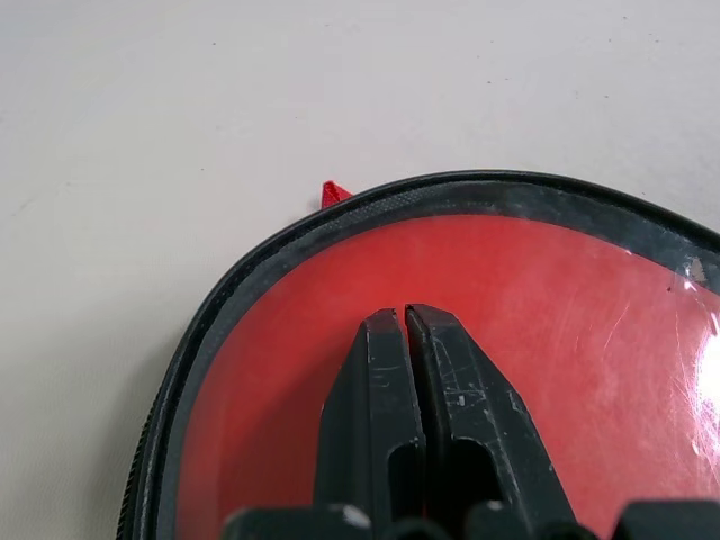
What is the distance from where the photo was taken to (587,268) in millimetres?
129

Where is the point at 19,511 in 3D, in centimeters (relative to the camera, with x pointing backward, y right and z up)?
(-10.0, -7.8, -5.5)

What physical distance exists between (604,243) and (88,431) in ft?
0.506

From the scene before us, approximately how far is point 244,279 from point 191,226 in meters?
0.054

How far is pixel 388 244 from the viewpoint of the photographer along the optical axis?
0.417 feet

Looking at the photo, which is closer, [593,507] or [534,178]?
[593,507]

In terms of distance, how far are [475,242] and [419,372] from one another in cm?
6.4

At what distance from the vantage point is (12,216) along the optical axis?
158 mm

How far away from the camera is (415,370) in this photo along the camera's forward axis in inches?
3.07

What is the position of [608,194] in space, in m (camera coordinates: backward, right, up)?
(-0.142, 0.080, 0.026)

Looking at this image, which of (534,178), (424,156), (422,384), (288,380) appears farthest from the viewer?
(424,156)

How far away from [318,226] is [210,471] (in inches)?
2.66

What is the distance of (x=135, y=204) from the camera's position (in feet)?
0.539

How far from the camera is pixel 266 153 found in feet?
0.613

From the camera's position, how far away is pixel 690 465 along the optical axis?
0.097m

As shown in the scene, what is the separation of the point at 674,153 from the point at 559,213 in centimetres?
11.1

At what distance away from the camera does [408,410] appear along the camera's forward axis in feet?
0.212

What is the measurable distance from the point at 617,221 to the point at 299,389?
0.112 metres

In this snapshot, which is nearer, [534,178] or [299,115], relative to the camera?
[534,178]

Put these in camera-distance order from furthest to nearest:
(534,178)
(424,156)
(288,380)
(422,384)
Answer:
(424,156), (534,178), (288,380), (422,384)

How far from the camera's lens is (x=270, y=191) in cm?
17.2

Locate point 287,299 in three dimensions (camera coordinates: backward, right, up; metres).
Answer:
(-0.115, -0.019, -0.007)

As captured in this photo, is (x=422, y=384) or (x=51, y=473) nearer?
(x=422, y=384)
